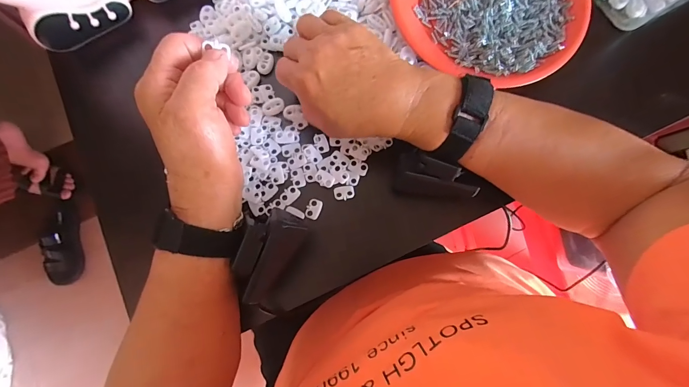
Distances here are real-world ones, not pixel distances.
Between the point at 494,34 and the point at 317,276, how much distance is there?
0.296 metres

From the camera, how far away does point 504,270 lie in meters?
0.384

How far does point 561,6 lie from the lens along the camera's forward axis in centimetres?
33.7

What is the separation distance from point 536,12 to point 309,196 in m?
0.295

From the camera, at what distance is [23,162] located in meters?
0.962

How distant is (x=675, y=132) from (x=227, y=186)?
795 millimetres

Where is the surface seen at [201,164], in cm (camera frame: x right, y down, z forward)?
(-9.0, -1.8, 21.0)

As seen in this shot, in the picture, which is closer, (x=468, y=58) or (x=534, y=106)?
(x=534, y=106)

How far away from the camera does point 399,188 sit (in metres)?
0.320

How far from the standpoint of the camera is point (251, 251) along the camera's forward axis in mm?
236

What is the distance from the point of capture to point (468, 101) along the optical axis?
0.825 feet

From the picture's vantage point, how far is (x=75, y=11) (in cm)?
31.7

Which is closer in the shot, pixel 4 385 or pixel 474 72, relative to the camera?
pixel 474 72

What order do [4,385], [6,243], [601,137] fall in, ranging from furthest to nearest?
1. [6,243]
2. [4,385]
3. [601,137]

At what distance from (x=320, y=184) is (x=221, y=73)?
0.131m

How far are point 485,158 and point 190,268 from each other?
23.4 centimetres

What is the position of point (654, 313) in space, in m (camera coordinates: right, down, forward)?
(0.182, 0.070, 0.196)

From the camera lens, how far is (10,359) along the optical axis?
0.981m

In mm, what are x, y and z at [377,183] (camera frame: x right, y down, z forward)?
(31, -9, 320)

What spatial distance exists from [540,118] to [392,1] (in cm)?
18.0

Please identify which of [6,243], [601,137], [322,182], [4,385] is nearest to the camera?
[601,137]

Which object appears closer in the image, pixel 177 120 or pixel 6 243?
pixel 177 120

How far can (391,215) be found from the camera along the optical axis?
0.317m
